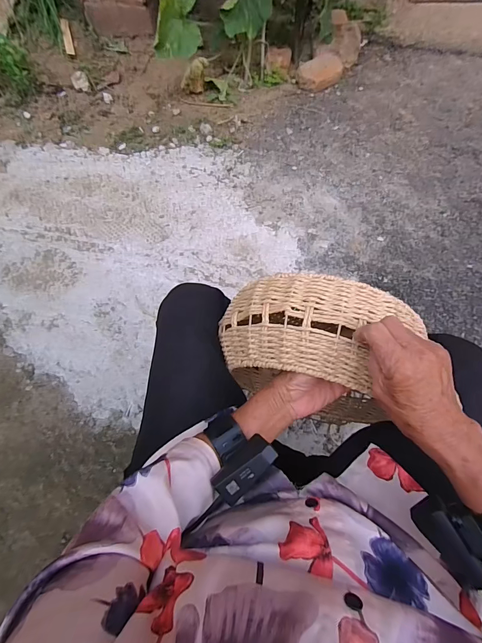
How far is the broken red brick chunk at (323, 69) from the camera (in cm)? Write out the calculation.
Endpoints: (298, 85), (341, 61)
Real span ≈ 21.1 cm
Span in the image = √((341 − 298)² + (85 − 61)²) = 49 px
Focal length ≈ 340 px
Depth = focal length × real span ÷ span in the image = 340 × 21.1 ÷ 49 = 146.4 cm
